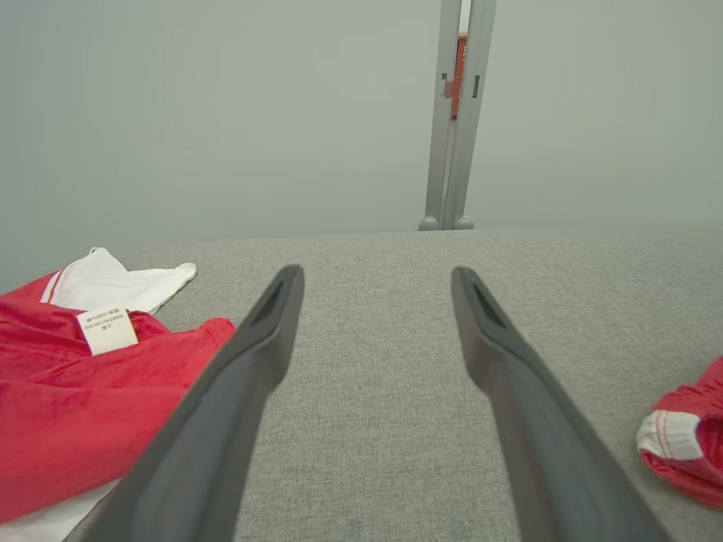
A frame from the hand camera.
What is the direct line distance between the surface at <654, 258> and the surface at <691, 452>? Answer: About 260 mm, straight-line.
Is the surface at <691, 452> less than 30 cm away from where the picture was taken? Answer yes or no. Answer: Yes.
